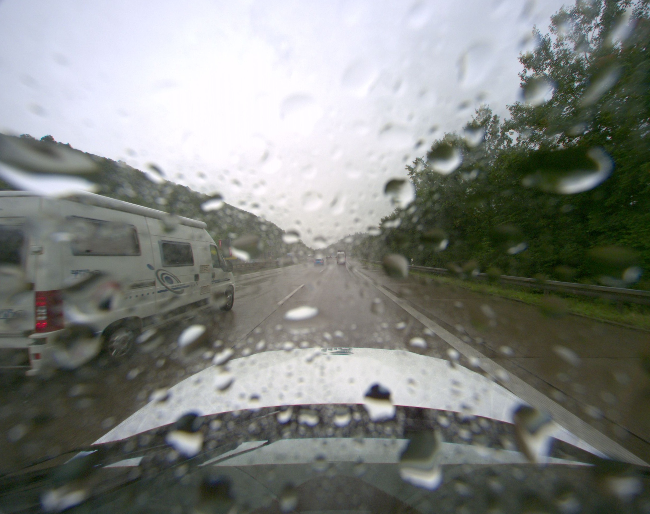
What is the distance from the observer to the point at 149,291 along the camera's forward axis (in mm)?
4121

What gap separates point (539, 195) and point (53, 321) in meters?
18.6

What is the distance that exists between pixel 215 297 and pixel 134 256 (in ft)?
8.21

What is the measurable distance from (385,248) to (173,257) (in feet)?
163

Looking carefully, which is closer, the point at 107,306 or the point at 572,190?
the point at 107,306

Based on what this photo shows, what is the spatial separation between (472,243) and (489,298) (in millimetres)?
11386

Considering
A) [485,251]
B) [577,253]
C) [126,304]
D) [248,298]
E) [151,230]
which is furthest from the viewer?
[485,251]

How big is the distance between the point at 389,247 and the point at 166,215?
1820 inches

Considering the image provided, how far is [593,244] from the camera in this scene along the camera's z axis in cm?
911

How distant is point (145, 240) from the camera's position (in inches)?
165

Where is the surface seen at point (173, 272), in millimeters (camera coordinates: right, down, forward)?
(-3072, 327, 4791)

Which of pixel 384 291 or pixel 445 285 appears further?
pixel 445 285

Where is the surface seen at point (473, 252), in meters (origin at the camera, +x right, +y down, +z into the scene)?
(11.28, -0.21, 19.01)

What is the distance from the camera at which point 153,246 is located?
14.2ft

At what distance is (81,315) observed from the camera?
3.03 m

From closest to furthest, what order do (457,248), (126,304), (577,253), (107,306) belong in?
(107,306) < (126,304) < (577,253) < (457,248)

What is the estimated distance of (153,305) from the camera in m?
4.19

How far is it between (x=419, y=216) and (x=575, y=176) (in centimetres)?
1213

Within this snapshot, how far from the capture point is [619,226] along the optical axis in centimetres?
848

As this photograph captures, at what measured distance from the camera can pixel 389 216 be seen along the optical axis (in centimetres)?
4869

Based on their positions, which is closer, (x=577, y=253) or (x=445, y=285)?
(x=577, y=253)

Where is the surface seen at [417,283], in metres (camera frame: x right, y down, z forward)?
(4.66, 1.47, 12.90)

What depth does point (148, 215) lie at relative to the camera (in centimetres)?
437
